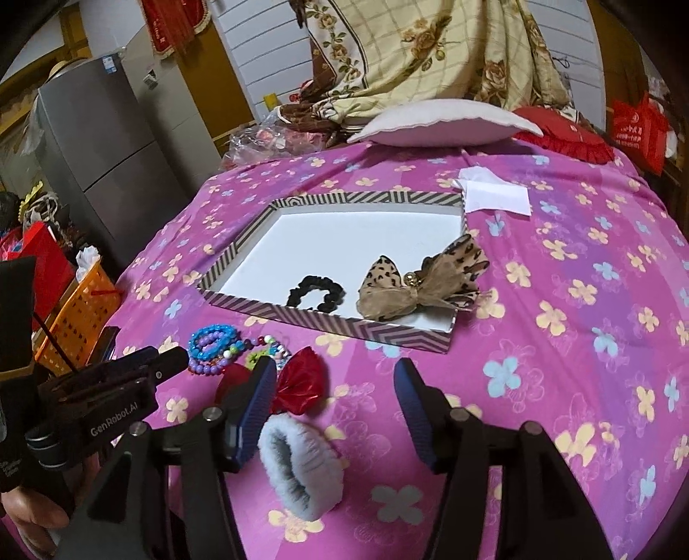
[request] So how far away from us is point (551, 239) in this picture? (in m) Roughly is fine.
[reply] About 0.26 m
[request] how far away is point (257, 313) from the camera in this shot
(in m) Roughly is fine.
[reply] About 0.31 m
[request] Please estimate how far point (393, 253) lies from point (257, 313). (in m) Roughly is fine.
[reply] About 0.18 m
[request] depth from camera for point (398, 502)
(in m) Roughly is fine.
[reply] About 0.15 m
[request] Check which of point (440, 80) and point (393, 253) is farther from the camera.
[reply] Point (440, 80)
